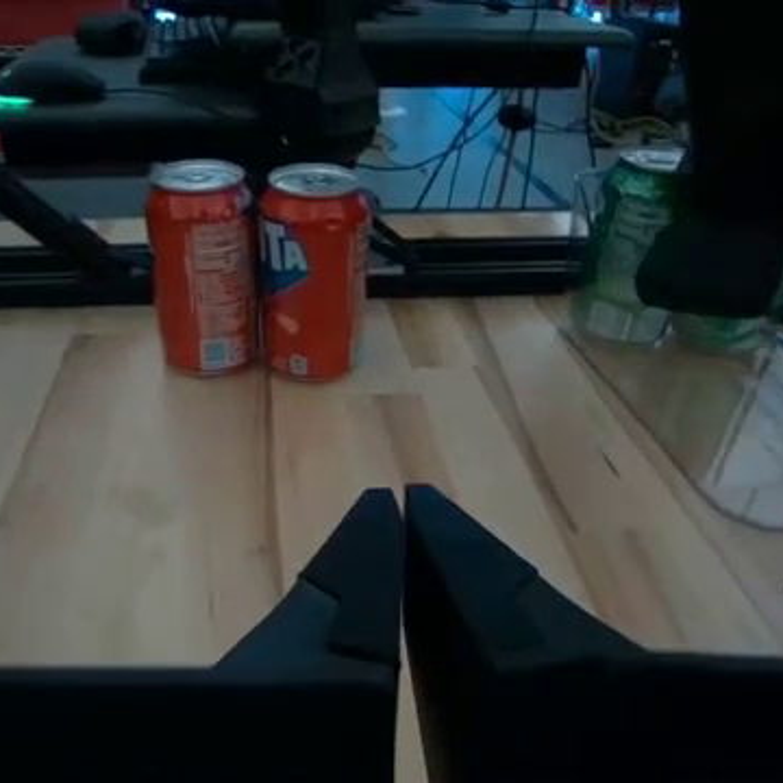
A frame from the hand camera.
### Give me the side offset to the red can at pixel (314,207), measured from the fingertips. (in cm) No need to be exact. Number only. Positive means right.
-1

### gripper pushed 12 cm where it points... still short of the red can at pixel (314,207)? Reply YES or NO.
YES.

